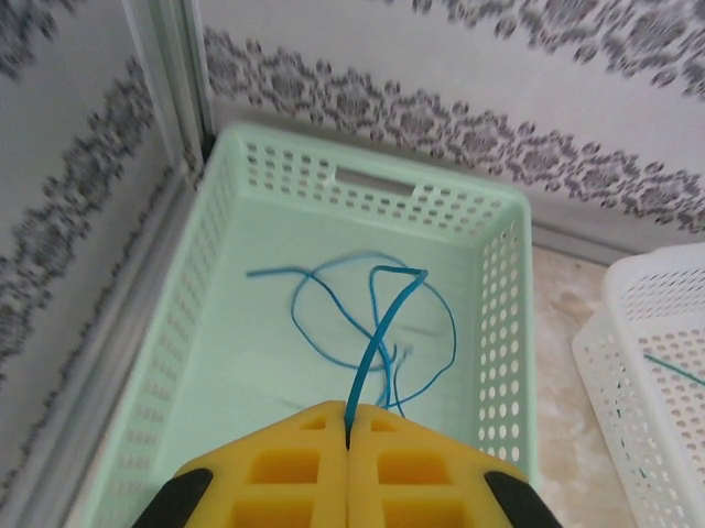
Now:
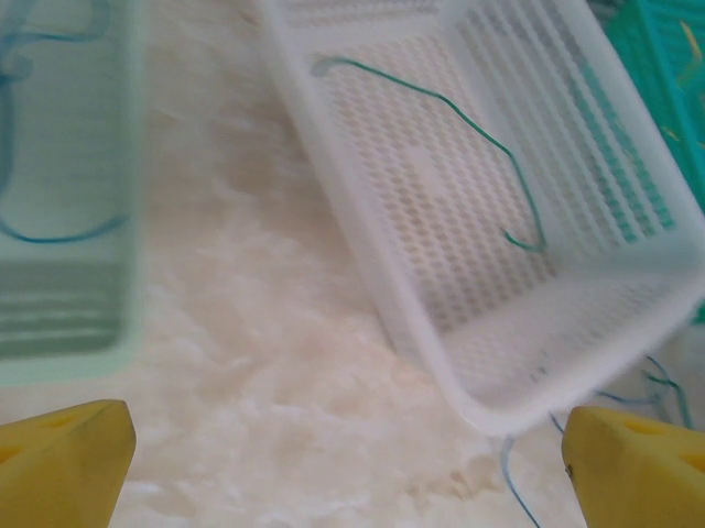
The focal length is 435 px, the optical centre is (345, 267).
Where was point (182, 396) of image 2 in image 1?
out of view
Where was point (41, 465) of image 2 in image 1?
on the gripper
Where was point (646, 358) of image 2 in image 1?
out of view
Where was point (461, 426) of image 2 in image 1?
out of view
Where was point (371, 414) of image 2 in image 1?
out of view
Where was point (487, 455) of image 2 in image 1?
out of view
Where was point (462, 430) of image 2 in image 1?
out of view
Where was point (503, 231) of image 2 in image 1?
out of view
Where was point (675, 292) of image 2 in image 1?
out of view
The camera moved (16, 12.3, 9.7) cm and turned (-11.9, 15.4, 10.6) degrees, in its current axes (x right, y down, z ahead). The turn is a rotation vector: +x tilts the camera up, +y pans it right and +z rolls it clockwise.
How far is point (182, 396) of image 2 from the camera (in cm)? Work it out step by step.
In image 1: out of view, so can't triangulate
Depth ≈ 26.2 cm
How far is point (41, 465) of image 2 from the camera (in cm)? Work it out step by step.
In image 1: it moves with the camera, so can't triangulate
Depth ≈ 6.8 cm
